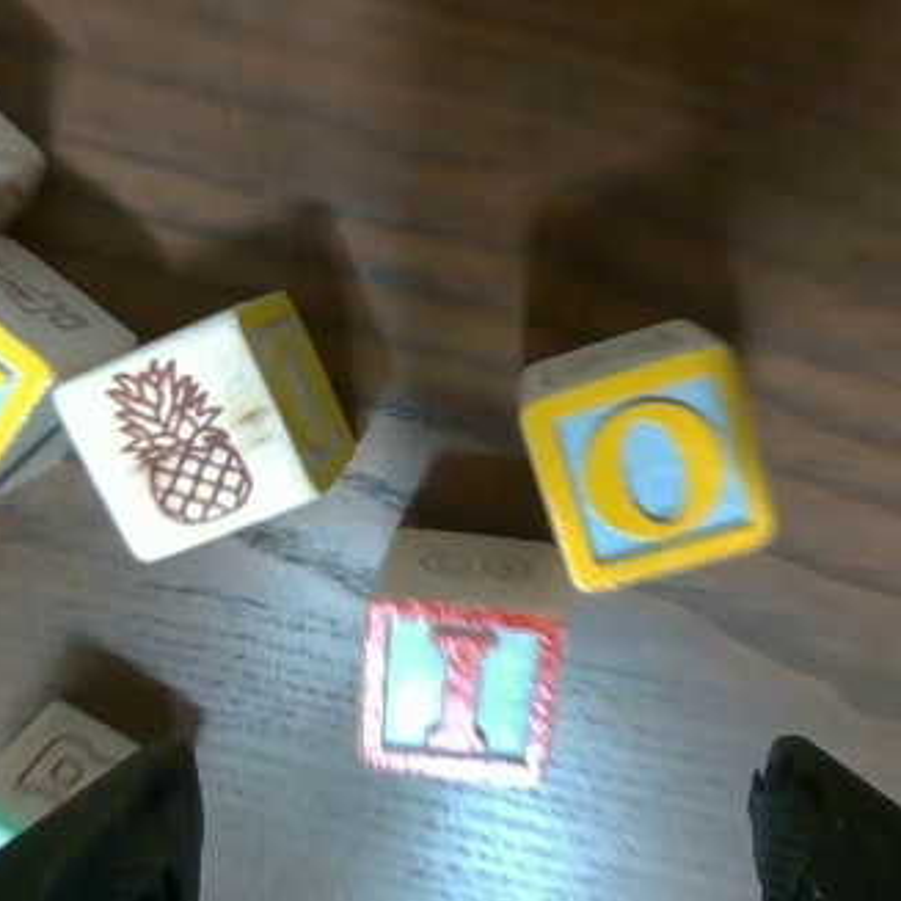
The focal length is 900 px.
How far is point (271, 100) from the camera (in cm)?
14.3
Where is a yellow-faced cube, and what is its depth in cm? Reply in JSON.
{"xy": [632, 414], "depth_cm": 12.2}
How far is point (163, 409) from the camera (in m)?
0.126
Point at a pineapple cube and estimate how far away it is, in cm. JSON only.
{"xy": [208, 428], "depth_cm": 12.6}
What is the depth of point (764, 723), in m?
0.168
